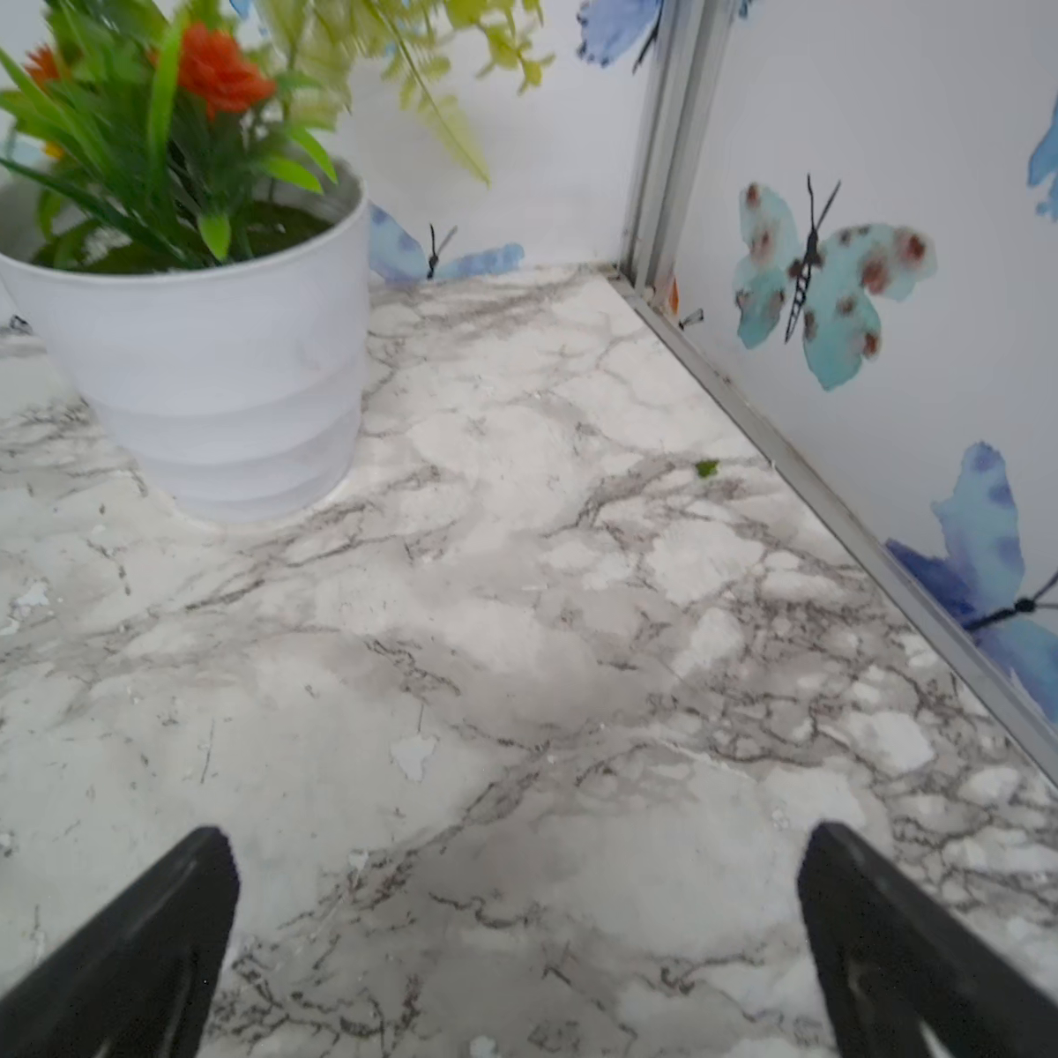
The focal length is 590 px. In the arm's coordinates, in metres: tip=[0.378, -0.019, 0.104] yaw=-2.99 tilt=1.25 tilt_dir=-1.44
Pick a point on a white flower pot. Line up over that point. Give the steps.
White flower pot: pixel (218, 365)
Where the gripper would land: (483, 990)
Gap right in the image ≈ -0.095 m
Gap up in the image ≈ 0.141 m
Image right, in the arm's axes = (cos(yaw), sin(yaw)) = (cos(-2.99), sin(-2.99)) = (-0.989, -0.151)
Image up, in the arm's axes = (-sin(yaw), cos(yaw)) = (0.151, -0.989)
Move = gap right × image right + gap up × image up = -0.095 × (-0.989, -0.151) + 0.141 × (0.151, -0.989) = (0.115, -0.125) m
Target = tip + move = (0.378, -0.019) + (0.115, -0.125) = (0.493, -0.144) m
Distance to move = √(0.115² + (-0.125)²) = 0.170 m
Lined up to begin with (within 0.02 m)? 0.170 ≥ 0.02, so no
